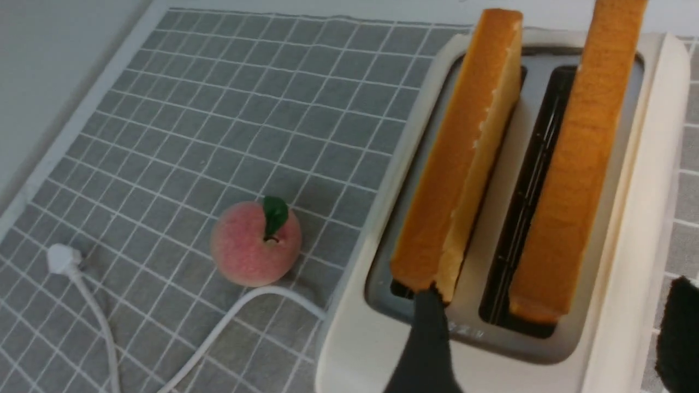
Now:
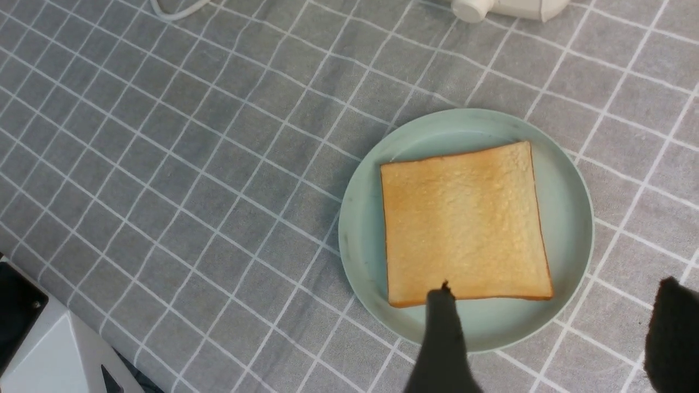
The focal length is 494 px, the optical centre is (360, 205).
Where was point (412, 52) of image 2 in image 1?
out of view
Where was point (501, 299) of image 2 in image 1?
out of view
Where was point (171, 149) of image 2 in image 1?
out of view
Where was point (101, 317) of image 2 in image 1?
out of view
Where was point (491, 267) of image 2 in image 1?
out of view
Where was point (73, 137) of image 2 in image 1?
out of view
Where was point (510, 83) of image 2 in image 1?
out of view
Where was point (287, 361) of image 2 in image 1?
out of view
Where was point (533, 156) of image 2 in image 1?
out of view
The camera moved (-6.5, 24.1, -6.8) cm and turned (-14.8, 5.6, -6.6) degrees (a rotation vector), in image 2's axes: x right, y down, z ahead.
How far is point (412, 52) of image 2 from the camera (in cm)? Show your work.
In image 1: out of view, so can't triangulate
Estimated depth ≈ 44.7 cm
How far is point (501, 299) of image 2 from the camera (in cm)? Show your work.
In image 1: out of view, so can't triangulate
Estimated depth ≈ 36.4 cm
